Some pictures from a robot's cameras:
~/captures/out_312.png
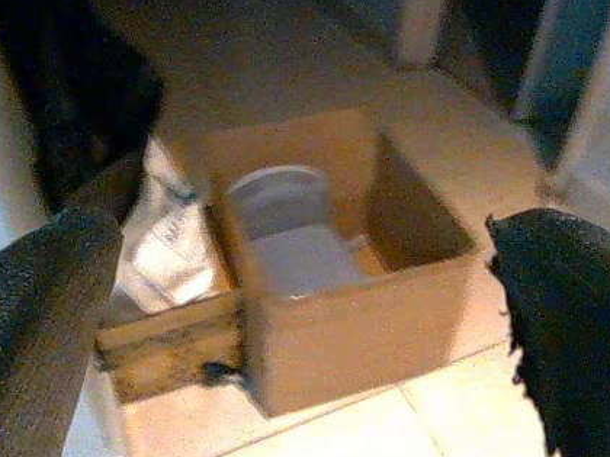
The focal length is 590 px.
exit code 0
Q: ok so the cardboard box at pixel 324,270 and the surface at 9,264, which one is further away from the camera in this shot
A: The cardboard box at pixel 324,270.
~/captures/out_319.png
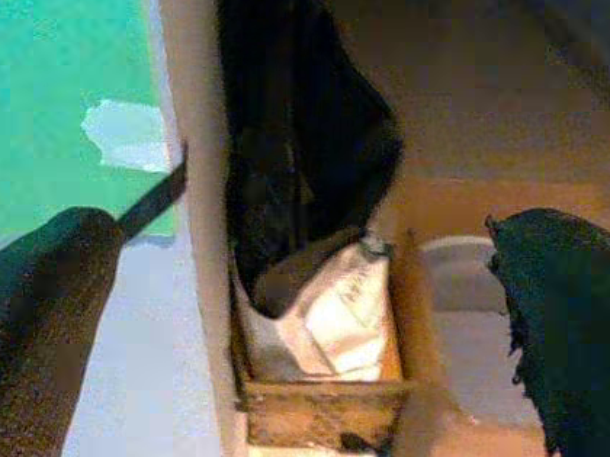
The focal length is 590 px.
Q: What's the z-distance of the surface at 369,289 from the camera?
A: Roughly 754 mm.
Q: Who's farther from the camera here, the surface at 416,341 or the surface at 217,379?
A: The surface at 416,341.
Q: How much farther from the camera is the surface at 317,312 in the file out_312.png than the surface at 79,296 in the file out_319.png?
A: 681 mm.
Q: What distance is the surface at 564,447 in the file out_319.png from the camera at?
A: Roughly 88 mm.
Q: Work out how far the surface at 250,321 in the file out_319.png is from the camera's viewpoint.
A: Roughly 683 mm.
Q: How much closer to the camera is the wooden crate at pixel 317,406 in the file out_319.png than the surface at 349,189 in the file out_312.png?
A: 266 mm.
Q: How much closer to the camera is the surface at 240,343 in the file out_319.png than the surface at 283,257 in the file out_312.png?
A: 204 mm.
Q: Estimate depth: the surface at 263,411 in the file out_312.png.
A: Roughly 895 mm.
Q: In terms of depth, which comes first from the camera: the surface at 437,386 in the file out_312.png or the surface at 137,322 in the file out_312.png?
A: The surface at 137,322 in the file out_312.png.
